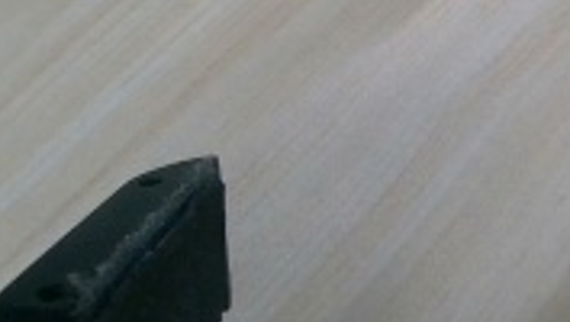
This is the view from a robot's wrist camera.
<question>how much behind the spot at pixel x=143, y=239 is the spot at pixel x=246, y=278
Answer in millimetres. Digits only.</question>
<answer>58</answer>
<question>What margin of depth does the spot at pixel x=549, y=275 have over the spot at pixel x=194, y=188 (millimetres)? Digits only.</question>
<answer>39</answer>
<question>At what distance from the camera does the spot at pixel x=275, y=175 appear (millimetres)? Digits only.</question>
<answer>146</answer>
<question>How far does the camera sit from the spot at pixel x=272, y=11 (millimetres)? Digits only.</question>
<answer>165</answer>
